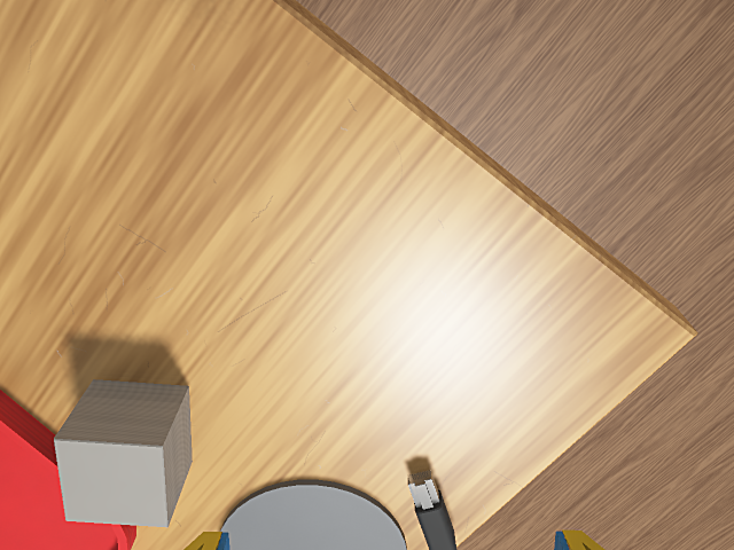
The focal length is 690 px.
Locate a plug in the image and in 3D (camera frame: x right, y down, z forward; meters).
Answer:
(431, 511), at (0.031, 0.112, 0.327)

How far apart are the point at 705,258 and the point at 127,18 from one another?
3.446 ft

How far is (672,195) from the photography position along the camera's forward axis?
1.052 m

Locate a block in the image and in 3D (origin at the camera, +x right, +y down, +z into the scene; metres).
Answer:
[125, 453], at (-0.097, 0.072, 0.279)

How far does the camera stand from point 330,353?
30.8 cm

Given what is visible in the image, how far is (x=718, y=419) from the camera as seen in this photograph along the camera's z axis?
4.014 feet

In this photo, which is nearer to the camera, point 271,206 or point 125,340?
point 271,206

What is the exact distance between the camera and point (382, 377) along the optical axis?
313mm

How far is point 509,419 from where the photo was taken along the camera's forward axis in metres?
0.322

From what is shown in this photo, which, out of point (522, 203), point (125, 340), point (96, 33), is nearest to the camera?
point (96, 33)

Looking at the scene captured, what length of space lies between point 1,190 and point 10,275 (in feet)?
0.124

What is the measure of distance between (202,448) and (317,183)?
144 mm

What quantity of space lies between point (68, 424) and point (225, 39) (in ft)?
0.548

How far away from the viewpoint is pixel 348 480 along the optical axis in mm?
338

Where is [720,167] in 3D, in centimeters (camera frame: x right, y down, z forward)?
(52.7, -16.0, 103.3)

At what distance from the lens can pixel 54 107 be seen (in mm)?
264

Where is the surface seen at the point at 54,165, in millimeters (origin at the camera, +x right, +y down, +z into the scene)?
(-124, -43, 274)

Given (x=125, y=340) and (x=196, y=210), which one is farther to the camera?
(x=125, y=340)

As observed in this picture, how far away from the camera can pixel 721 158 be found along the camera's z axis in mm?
1027
